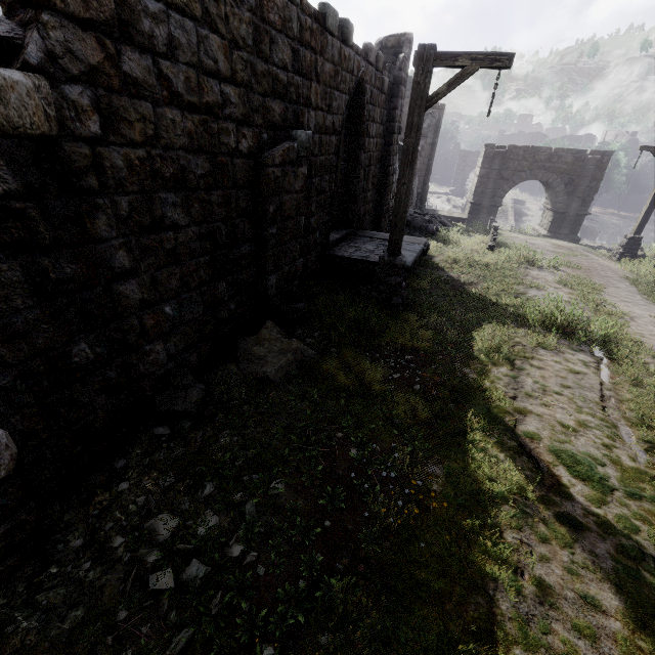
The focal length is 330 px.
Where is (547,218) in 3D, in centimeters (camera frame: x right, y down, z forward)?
(1628, -808, 2428)

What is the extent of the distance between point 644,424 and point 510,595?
3625 millimetres

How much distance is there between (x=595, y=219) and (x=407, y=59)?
168ft

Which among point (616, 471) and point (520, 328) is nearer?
point (616, 471)

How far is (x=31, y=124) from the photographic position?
237 centimetres

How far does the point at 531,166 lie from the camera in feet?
72.8

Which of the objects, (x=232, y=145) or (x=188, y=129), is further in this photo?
(x=232, y=145)

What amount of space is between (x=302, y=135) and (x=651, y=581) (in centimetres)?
688

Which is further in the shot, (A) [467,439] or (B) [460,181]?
(B) [460,181]

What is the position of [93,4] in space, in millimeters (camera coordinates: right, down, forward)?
(-1856, -2563, 2600)

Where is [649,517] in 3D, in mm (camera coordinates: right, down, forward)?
(3282, 1936, 3340)

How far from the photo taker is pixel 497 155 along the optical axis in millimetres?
22250

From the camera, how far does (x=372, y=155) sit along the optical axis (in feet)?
36.2

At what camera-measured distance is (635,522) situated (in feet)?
10.8

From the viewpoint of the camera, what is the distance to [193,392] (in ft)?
14.2

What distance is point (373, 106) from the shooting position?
9.85 m

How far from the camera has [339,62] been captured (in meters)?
6.89

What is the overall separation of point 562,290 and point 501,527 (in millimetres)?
8404

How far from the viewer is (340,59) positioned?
22.6ft

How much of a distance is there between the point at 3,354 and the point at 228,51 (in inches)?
162

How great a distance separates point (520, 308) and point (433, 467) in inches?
218

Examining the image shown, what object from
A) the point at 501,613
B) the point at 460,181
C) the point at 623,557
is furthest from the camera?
the point at 460,181

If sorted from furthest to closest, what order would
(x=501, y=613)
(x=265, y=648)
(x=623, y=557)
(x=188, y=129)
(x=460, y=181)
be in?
1. (x=460, y=181)
2. (x=188, y=129)
3. (x=623, y=557)
4. (x=501, y=613)
5. (x=265, y=648)
